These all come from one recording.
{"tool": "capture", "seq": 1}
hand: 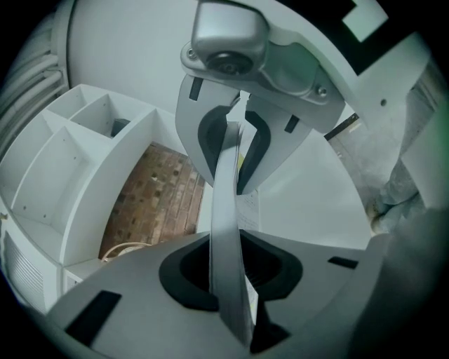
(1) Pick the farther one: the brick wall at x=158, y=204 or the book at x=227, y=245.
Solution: The brick wall.
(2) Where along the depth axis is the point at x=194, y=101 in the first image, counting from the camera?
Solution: 7.2 cm.
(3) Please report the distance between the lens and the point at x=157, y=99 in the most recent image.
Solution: 53.5 cm.
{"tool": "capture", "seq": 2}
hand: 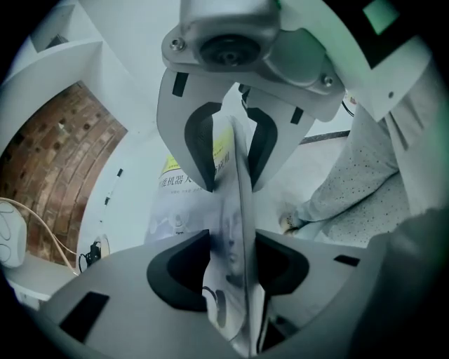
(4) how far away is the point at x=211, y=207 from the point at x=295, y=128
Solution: 10.6 cm.
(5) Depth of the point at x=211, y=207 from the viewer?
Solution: 10.9 cm.
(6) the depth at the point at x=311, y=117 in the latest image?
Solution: 6.3 cm.
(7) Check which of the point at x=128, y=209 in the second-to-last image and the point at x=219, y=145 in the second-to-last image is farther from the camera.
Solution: The point at x=128, y=209 in the second-to-last image.
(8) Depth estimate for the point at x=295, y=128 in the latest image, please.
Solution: 7.1 cm.
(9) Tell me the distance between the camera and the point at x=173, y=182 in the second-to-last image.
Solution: 60.9 cm.
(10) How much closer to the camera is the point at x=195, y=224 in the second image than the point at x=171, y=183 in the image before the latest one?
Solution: 49.5 cm.
